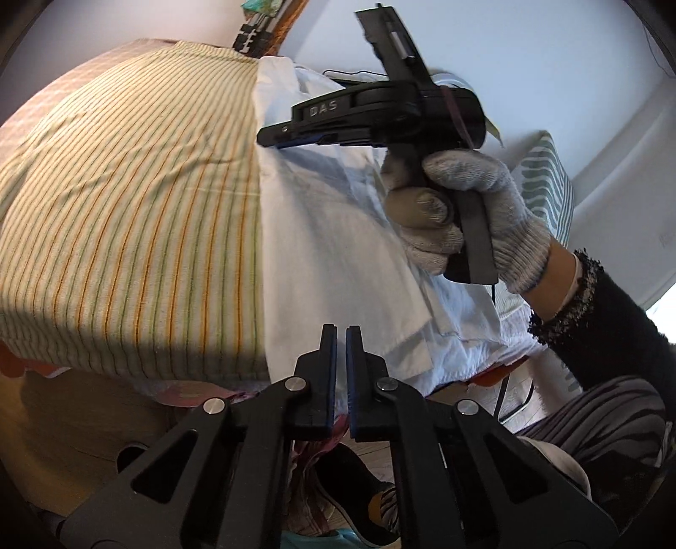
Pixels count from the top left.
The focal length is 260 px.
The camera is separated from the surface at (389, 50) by 0.12 meters.
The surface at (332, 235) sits 0.17 meters from the camera.
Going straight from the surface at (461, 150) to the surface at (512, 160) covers 0.96 meters.
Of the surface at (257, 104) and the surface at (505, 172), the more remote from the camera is the surface at (257, 104).
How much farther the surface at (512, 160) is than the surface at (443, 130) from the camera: 0.67 meters.
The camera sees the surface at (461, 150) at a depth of 0.14 meters.
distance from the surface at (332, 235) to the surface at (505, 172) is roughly 0.13 meters
